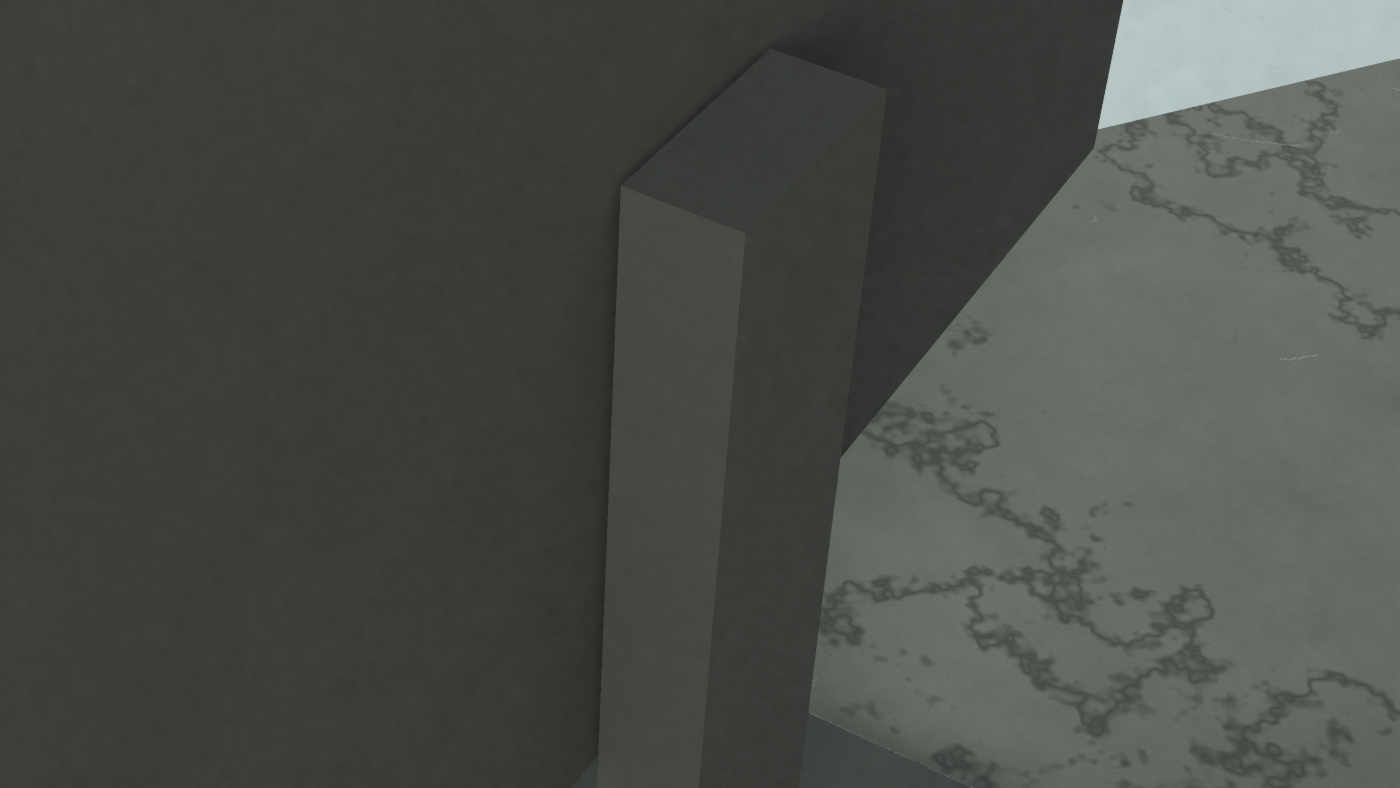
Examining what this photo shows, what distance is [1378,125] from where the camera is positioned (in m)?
0.949

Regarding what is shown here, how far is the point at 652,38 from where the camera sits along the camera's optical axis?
1.294 ft

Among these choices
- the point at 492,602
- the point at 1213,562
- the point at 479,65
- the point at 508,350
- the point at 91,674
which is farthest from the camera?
the point at 1213,562

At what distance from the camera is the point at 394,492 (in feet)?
1.218

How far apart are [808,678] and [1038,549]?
22.9 centimetres

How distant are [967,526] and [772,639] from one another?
265 mm

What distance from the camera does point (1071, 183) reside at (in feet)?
2.966

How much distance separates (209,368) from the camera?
12.20 inches

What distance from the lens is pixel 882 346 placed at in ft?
1.901

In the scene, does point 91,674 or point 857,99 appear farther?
point 857,99

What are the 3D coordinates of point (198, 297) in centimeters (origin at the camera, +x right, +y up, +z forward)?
(-6.6, 1.3, 30.1)

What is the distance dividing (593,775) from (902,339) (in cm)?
15.7

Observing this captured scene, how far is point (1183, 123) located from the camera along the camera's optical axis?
0.942m

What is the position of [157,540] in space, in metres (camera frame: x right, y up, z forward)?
(-0.074, -0.020, 0.314)

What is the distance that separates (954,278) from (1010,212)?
0.122ft

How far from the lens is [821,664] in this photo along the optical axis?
0.699 meters

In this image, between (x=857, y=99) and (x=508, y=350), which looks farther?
(x=857, y=99)

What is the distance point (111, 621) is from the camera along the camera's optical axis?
31.1 centimetres

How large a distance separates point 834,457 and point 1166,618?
0.271 m

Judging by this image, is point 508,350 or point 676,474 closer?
point 508,350

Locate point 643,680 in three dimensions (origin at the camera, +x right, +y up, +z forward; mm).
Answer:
(-12, -60, 476)

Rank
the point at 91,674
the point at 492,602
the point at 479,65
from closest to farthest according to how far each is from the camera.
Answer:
the point at 91,674 → the point at 479,65 → the point at 492,602

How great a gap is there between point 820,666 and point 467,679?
287 mm
